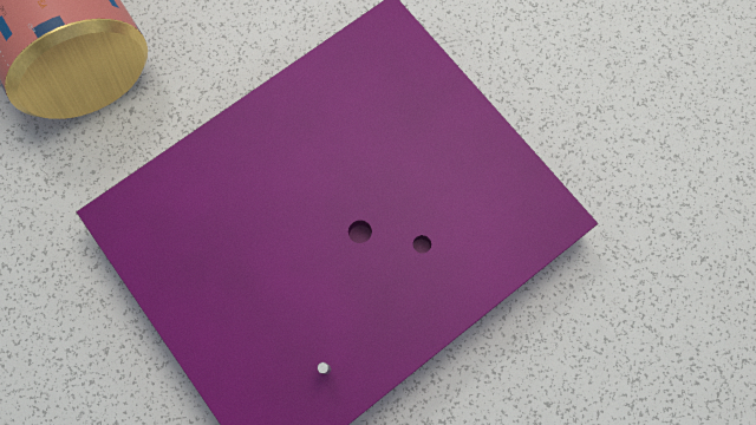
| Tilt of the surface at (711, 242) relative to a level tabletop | 0 degrees |
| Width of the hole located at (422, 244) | 0.009 meters |
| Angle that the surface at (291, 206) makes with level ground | 0 degrees |
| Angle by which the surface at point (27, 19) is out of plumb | 84 degrees |
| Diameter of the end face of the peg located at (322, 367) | 0.005 meters |
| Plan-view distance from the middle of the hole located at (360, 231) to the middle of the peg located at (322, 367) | 0.069 meters |
